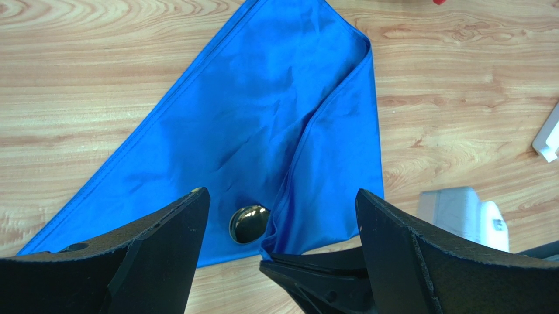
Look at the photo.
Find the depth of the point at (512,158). 18.4 in.
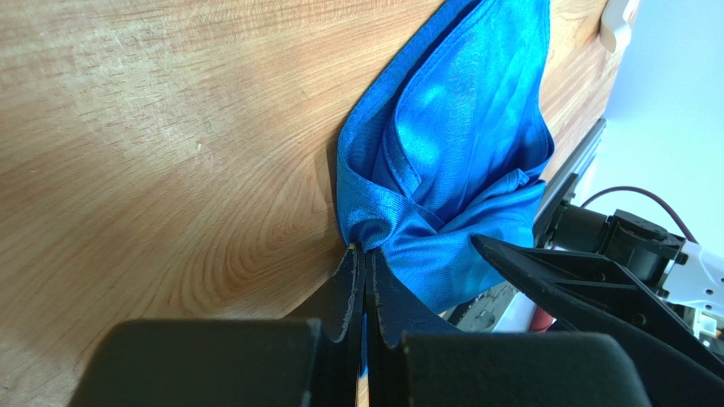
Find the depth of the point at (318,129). 4.6 in.
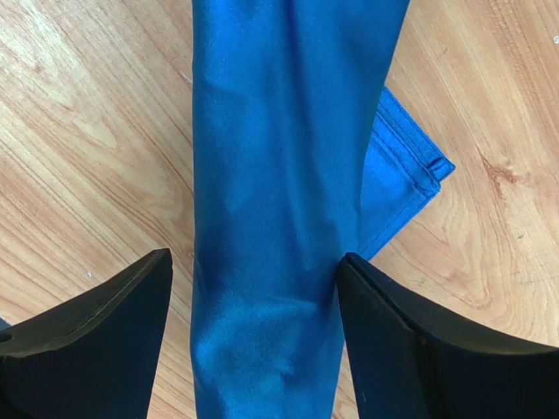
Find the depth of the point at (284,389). 5.8 in.
